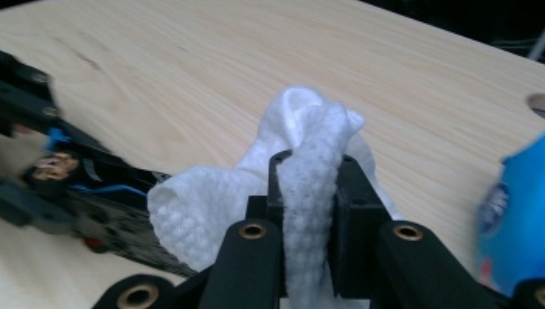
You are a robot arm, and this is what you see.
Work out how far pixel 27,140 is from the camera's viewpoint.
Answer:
256mm from the camera.
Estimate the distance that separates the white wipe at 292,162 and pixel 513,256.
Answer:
~126mm
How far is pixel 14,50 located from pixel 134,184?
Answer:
297mm or so.
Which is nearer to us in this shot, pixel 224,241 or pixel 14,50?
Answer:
That would be pixel 224,241.
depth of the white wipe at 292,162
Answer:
90mm.
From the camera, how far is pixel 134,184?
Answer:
Close to 162mm.
